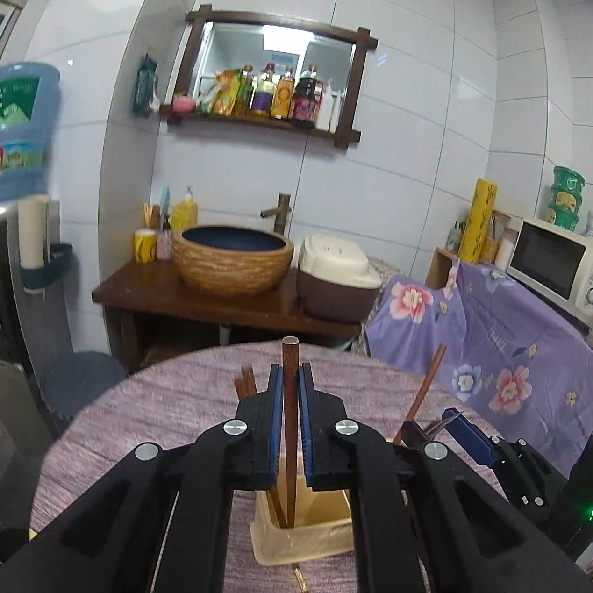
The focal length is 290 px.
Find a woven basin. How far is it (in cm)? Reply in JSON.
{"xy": [232, 259], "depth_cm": 72.1}
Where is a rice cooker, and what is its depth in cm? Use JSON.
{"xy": [337, 280], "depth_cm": 70.7}
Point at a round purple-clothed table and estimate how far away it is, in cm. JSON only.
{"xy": [160, 406], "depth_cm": 39.8}
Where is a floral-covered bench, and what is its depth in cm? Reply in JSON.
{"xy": [501, 360], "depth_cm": 72.5}
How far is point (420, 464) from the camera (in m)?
0.064
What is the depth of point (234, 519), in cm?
26.3
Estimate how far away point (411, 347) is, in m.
0.777
